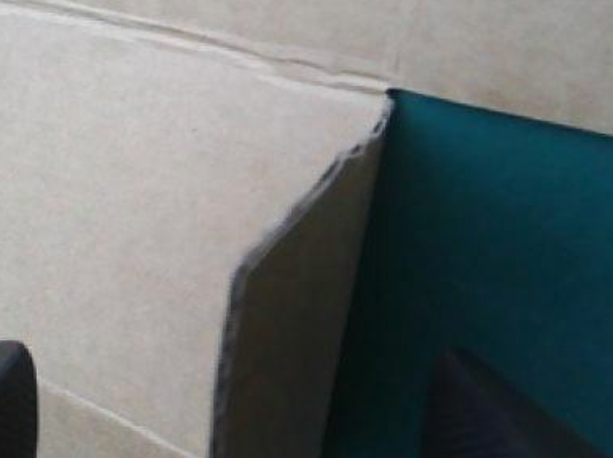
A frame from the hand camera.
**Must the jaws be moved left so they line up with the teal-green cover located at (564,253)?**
no

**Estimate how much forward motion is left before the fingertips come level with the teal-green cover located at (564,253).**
1.0 in

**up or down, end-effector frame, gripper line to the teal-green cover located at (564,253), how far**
up by 0.5 in

